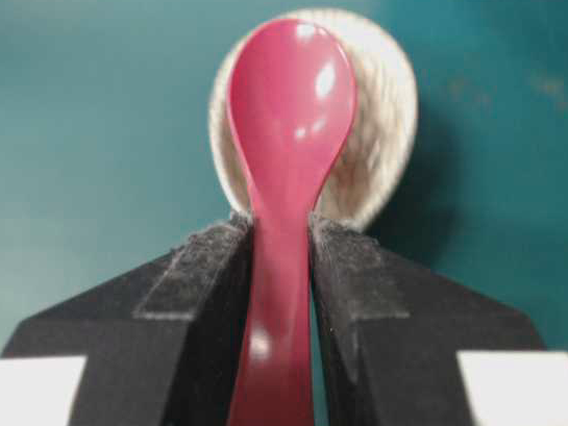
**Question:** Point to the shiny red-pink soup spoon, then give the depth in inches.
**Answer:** (281, 211), 6.2 inches

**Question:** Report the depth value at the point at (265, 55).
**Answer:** 7.9 inches from the camera.

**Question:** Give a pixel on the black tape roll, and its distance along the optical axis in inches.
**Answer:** I don't see a black tape roll.

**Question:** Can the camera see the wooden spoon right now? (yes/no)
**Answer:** No

